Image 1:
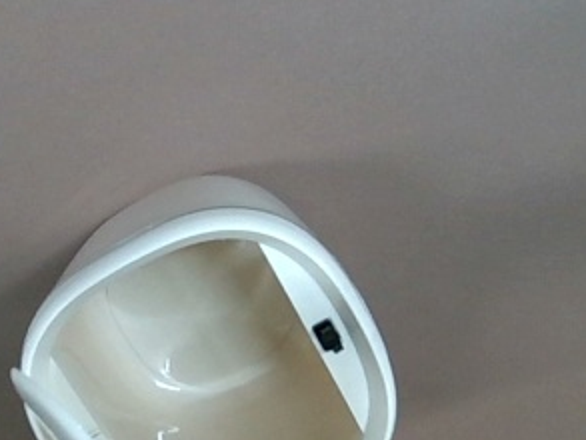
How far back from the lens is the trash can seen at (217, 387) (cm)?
40.1 centimetres

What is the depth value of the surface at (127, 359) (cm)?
39.0 centimetres

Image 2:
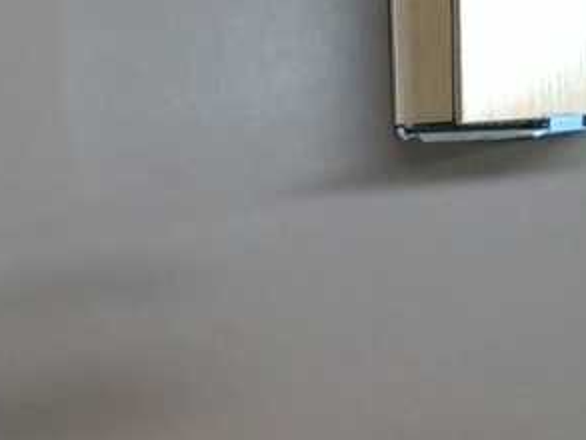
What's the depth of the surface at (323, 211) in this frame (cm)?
62.7 centimetres

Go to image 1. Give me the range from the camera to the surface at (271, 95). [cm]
39.0 centimetres

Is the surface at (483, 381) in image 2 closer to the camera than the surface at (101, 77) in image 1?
no

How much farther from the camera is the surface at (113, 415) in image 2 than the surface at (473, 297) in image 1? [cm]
19.2 centimetres

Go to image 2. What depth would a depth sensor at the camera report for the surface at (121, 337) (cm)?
61.5 centimetres

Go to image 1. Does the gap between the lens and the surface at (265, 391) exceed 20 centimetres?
yes

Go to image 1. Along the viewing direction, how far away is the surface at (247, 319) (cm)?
39.8 centimetres

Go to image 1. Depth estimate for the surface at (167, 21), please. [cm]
37.5 centimetres

